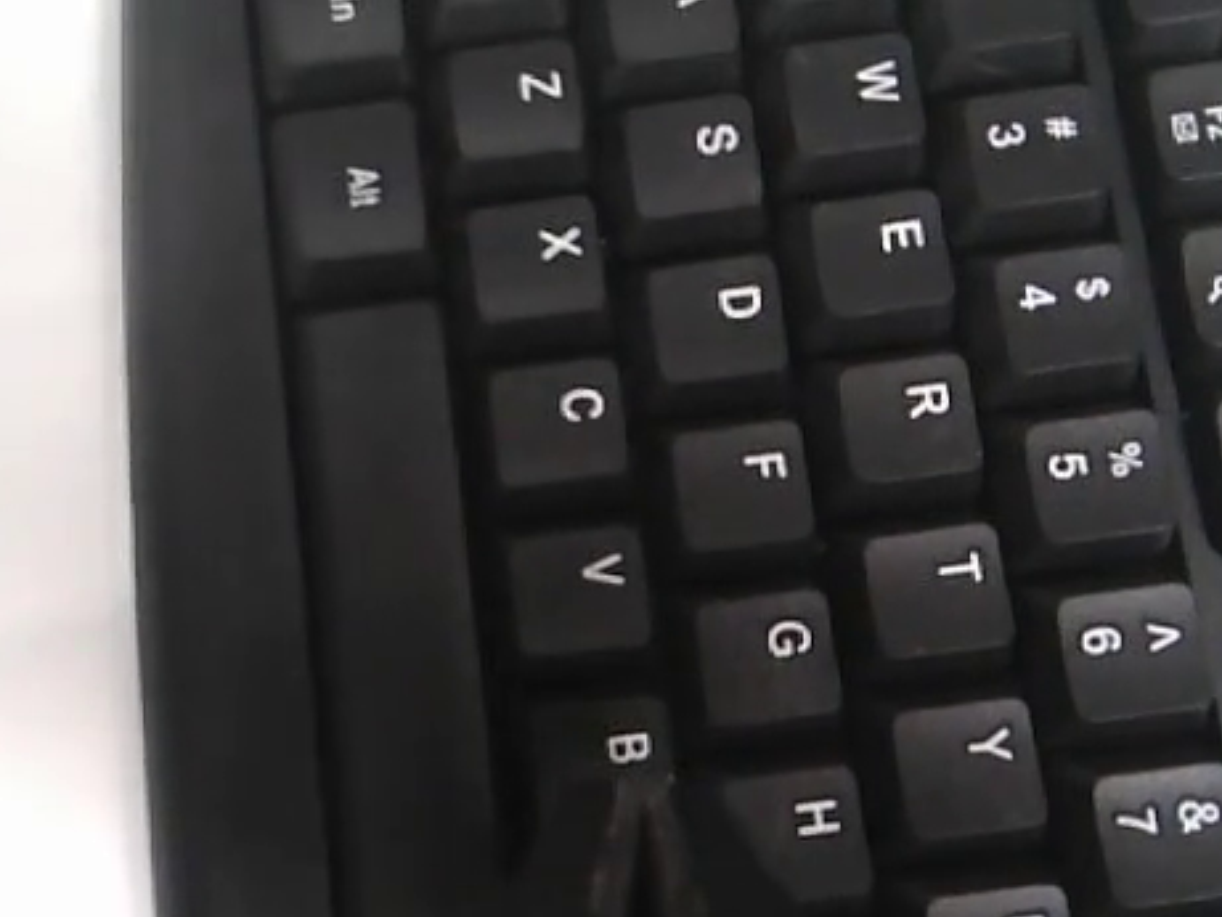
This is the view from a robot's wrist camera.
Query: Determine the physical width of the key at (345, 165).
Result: 1.7 cm
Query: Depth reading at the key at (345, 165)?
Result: 14.6 cm
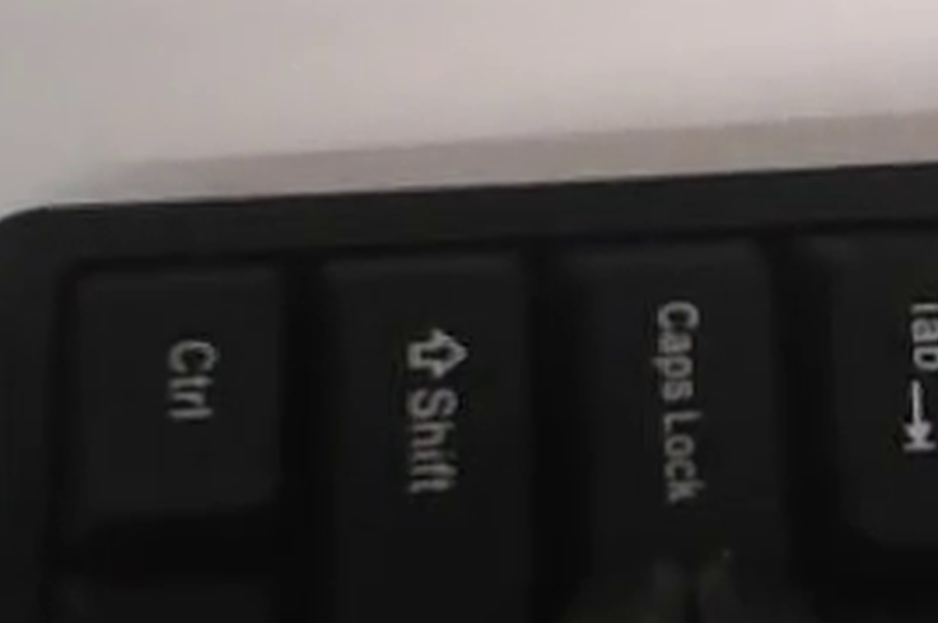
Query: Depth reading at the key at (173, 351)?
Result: 13.1 cm
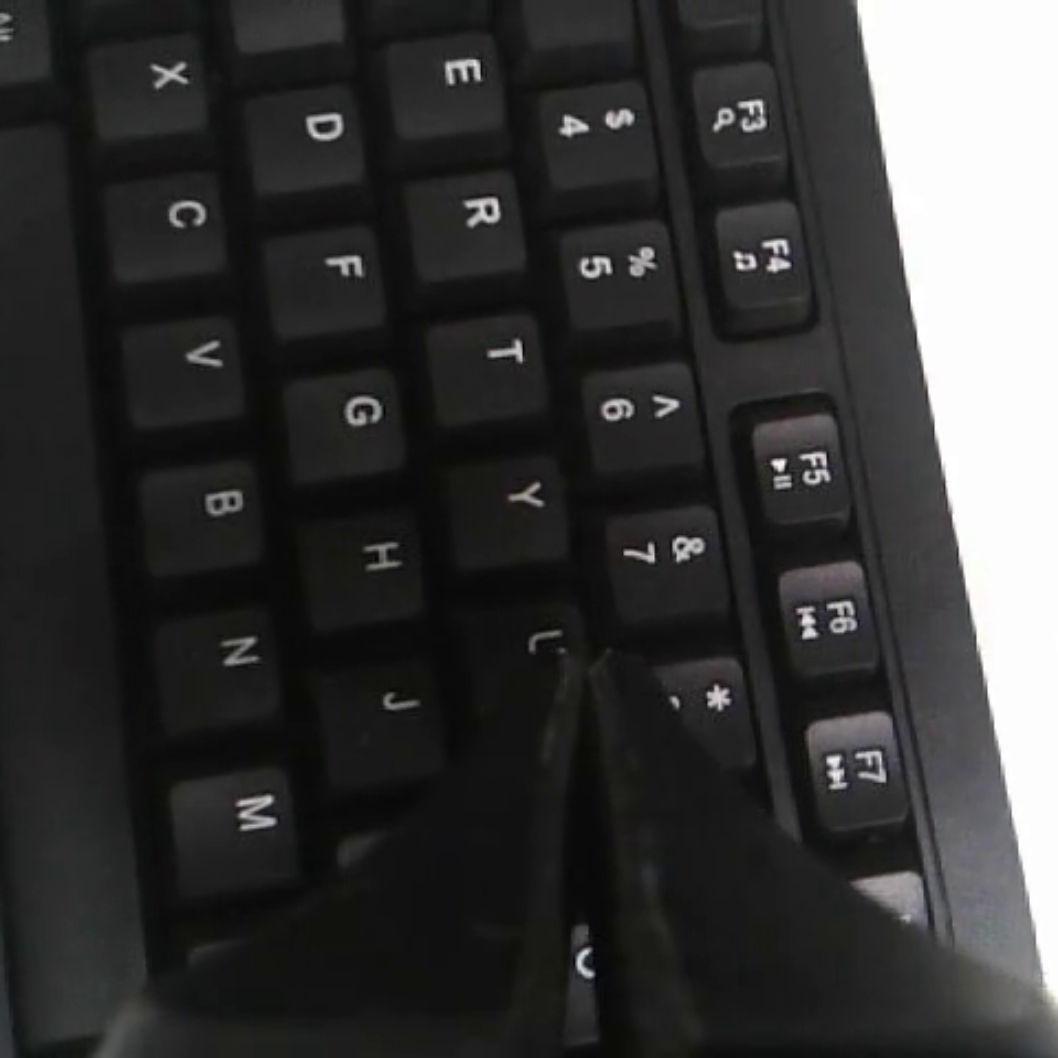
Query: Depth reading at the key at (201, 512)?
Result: 13.4 cm
